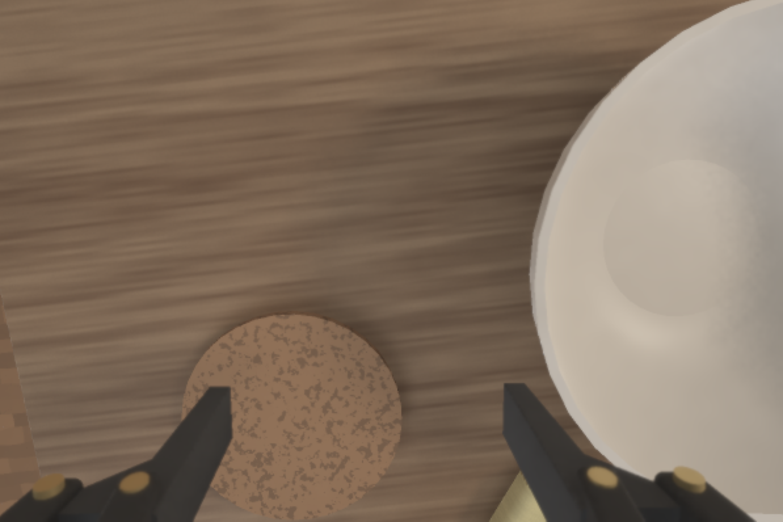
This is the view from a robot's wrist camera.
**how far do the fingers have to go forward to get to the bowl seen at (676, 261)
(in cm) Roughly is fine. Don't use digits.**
Seven centimetres.

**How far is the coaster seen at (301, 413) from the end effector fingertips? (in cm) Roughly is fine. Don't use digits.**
Eight centimetres.

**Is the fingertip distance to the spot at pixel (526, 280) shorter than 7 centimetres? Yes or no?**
No.

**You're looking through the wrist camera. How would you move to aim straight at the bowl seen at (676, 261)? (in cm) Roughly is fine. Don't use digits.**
Right: twelve centimetres / up: two centimetres.

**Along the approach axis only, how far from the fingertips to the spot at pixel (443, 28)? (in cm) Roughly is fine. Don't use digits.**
Seven centimetres.

